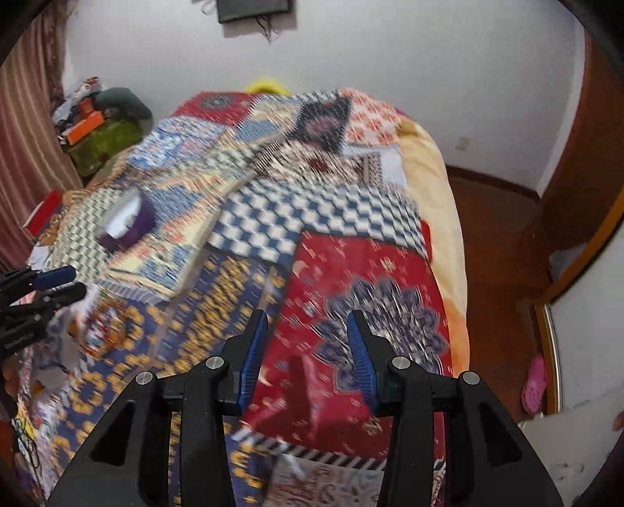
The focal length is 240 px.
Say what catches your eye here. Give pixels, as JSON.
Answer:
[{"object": "pink slipper", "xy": [534, 383]}, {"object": "green box", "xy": [101, 144]}]

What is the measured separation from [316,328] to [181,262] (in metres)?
0.141

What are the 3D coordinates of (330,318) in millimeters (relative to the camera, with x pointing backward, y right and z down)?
(-201, 22, 52)

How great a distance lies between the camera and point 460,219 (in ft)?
3.790

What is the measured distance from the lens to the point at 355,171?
1.492 ft

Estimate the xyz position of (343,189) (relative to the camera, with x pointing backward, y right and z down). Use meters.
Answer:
(-0.301, 0.051, -0.088)

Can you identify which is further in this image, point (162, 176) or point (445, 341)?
point (162, 176)

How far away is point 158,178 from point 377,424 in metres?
0.478

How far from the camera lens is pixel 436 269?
0.307 meters

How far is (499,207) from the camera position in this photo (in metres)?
1.210

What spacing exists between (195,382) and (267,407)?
0.348 ft

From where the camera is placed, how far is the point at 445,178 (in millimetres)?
425

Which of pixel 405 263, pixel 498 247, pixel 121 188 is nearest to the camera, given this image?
pixel 405 263

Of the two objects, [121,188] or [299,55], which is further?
[299,55]

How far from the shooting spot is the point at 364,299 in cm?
20.9

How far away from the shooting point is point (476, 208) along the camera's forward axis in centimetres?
120.6

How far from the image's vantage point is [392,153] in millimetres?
448

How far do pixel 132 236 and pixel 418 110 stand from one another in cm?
147.1
